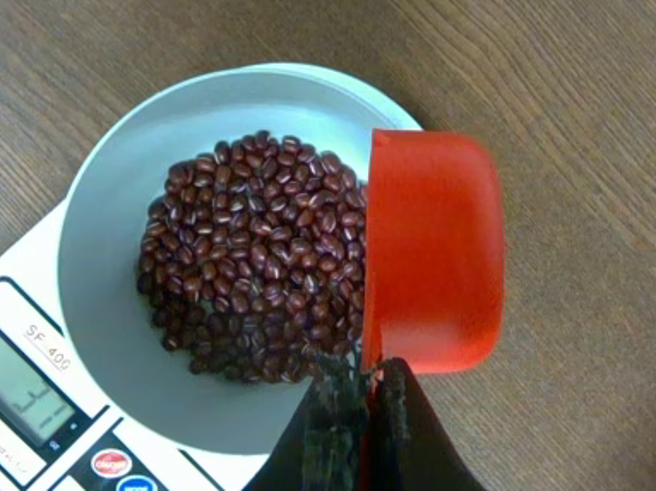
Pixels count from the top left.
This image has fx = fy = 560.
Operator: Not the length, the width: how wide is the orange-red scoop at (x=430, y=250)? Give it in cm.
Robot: The orange-red scoop at (x=430, y=250): about 3.0cm.
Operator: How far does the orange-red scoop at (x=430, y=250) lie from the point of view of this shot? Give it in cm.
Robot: Around 11.4cm.
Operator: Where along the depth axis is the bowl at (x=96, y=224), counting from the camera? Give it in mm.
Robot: 178mm.
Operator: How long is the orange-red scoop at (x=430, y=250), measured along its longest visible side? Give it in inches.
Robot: My estimate is 2.1in.
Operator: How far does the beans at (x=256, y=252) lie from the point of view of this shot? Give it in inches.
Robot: It's 8.1in away.
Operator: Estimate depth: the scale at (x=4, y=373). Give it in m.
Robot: It's about 0.219m away.
